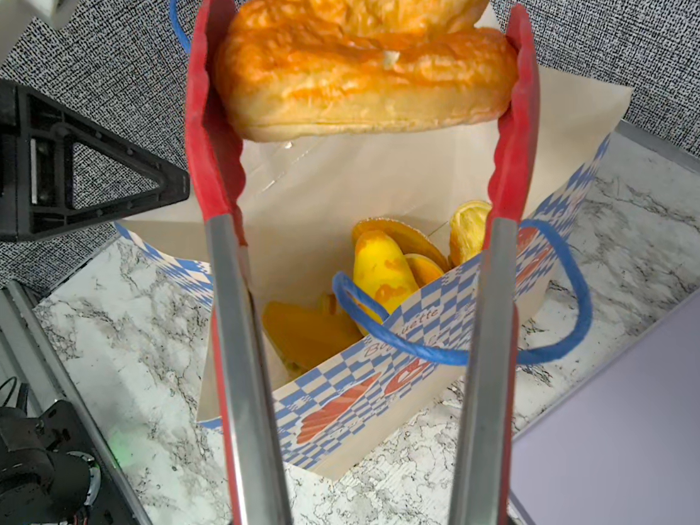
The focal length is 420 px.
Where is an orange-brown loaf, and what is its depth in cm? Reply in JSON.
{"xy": [354, 46], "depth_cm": 11.2}
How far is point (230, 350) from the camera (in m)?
0.081
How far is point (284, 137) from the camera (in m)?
0.117
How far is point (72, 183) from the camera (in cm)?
22.7
